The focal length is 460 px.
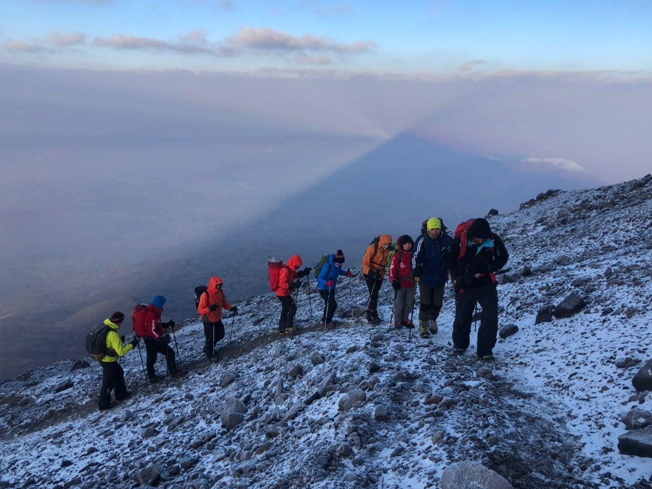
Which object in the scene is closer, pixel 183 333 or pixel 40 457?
pixel 40 457

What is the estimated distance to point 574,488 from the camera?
5093mm

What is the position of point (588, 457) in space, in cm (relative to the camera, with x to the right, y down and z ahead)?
(318, 258, 554)

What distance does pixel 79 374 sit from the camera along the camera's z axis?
18372mm

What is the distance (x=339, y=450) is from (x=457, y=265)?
156 inches

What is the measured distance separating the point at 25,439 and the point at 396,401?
10951 millimetres

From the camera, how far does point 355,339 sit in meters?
10.6

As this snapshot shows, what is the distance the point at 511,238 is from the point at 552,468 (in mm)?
16633

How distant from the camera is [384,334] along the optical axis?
10.4 m

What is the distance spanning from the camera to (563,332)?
29.3 ft

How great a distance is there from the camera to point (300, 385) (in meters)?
9.25

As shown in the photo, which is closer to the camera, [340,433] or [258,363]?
[340,433]

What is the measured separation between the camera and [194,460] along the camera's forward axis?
27.3 ft

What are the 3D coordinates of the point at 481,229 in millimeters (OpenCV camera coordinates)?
(2776, -255, 8224)

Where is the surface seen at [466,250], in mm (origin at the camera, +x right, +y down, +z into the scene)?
(2580, 120, 8454)

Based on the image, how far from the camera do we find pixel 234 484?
6.93 m

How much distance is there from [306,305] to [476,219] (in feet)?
41.8

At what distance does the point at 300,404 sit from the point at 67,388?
1256 cm

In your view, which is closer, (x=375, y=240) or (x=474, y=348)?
(x=474, y=348)

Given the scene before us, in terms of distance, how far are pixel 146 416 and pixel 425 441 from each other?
7.57m

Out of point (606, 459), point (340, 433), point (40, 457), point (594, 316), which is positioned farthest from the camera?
point (40, 457)

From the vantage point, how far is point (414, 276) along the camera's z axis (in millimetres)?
10377

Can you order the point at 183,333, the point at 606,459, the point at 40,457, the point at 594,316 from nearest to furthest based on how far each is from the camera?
the point at 606,459, the point at 594,316, the point at 40,457, the point at 183,333
